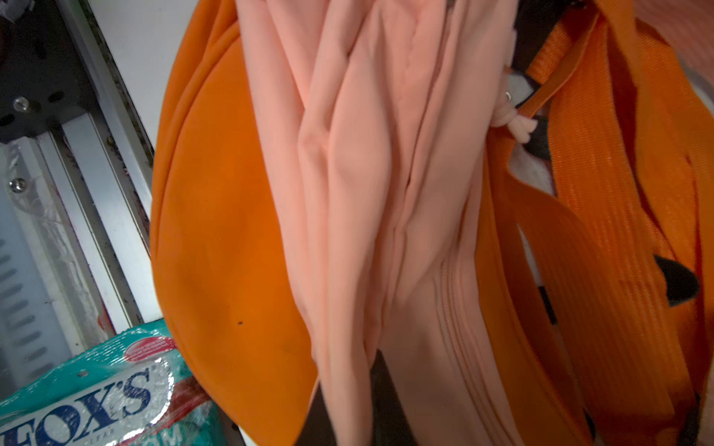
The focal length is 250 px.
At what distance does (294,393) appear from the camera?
4.25 inches

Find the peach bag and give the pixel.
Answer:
(367, 173)

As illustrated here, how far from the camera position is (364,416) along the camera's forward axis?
0.223ft

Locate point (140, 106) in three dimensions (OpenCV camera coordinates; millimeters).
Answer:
(-160, -79, 186)

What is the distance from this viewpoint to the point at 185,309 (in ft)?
0.327

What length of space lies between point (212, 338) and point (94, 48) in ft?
0.762

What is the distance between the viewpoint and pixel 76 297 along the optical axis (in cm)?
17.2

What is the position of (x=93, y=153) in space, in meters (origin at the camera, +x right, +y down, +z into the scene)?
(-0.190, -0.045, 0.182)

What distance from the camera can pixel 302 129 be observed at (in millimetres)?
77

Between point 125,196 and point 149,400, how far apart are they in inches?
5.04

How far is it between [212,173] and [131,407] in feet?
0.471

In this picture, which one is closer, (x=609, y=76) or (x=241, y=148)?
(x=241, y=148)

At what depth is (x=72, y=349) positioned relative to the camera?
6.67 inches

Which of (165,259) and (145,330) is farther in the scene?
(145,330)

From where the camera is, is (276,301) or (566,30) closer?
(276,301)

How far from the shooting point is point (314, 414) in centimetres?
6.5

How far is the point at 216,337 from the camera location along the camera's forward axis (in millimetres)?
104

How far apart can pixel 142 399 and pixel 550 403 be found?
0.721 ft
